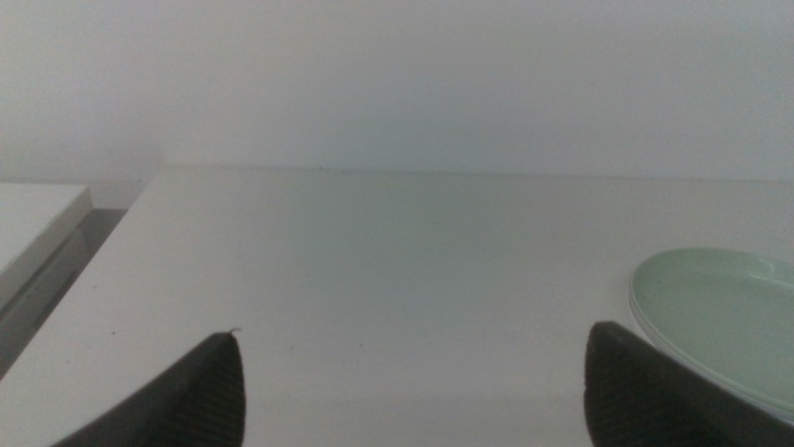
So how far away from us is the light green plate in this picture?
Estimated at 16.3 inches.
